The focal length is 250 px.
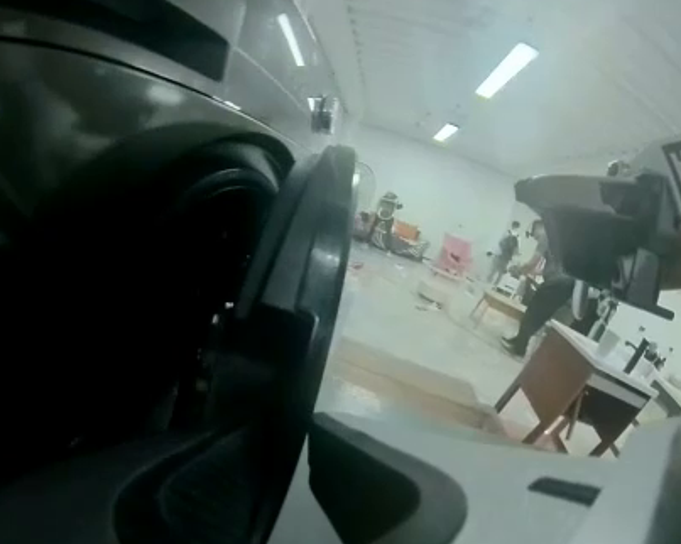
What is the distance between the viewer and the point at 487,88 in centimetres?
246.1

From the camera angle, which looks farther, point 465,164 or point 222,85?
point 465,164

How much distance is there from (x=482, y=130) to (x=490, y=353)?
4.117 metres

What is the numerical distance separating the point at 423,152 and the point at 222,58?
21.008 ft

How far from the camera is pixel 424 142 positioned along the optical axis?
220.41 inches

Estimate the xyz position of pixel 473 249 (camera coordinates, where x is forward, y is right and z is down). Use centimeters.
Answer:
(595.7, 317.8, -56.2)

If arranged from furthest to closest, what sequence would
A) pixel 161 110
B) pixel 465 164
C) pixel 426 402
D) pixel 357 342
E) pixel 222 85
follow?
1. pixel 465 164
2. pixel 357 342
3. pixel 426 402
4. pixel 222 85
5. pixel 161 110

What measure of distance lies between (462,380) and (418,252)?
174.65 inches

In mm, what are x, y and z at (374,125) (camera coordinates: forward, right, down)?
(5633, 869, -3379)

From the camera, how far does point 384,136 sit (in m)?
5.665

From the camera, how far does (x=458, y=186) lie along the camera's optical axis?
5.710 m

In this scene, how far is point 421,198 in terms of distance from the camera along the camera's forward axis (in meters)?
5.871

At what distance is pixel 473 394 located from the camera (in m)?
1.610

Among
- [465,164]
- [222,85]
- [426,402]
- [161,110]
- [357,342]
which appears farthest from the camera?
[465,164]

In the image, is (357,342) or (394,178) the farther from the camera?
(394,178)

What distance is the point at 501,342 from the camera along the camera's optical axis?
3.059m

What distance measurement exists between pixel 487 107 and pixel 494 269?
3.700m

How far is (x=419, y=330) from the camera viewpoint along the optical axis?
8.354ft

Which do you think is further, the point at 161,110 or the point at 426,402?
the point at 426,402

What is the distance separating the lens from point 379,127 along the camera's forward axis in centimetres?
563.3

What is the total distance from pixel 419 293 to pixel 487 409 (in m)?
2.409

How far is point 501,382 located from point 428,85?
13.459 feet

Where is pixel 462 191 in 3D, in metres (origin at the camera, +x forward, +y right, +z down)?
(5.719, 2.819, -1.840)
